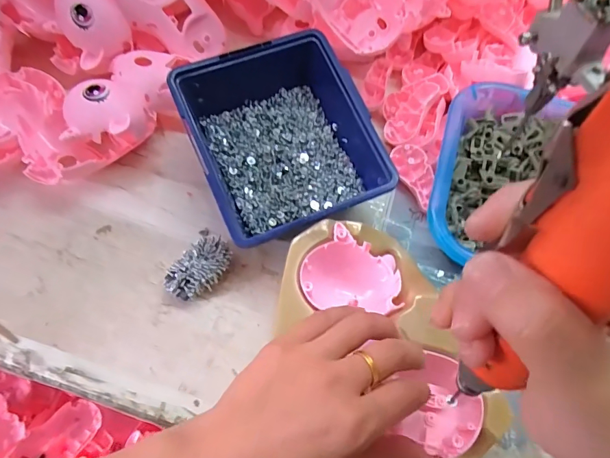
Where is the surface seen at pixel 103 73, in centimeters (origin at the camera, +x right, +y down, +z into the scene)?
(-19.0, -14.7, 39.1)

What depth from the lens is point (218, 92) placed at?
0.365 m

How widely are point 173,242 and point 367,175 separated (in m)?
0.180

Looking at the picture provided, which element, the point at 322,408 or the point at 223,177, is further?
the point at 223,177

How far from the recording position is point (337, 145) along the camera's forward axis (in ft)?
1.255

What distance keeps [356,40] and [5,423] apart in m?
0.664

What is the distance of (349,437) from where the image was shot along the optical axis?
0.201 meters

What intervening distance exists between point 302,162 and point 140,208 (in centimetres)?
15.1

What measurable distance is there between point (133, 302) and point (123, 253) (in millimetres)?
45

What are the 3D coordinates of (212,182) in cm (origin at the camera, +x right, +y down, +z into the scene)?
(-7.0, -3.5, 31.7)

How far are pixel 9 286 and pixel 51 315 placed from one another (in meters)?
0.045

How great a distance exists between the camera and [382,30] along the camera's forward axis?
37.2cm

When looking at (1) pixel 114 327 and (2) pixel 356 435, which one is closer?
(2) pixel 356 435

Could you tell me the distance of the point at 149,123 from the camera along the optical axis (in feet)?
1.226

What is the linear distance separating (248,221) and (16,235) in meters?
0.202

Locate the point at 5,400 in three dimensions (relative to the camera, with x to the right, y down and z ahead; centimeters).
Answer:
(-43.5, 24.9, 60.1)

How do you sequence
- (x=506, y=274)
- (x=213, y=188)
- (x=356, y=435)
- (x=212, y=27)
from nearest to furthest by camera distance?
(x=506, y=274) < (x=356, y=435) < (x=213, y=188) < (x=212, y=27)

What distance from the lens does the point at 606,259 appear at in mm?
114

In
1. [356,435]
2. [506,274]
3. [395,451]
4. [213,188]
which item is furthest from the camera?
[213,188]

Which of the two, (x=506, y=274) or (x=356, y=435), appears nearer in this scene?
(x=506, y=274)

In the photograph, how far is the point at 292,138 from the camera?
384mm

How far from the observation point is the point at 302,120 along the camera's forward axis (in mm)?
388

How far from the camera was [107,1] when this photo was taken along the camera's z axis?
370 millimetres
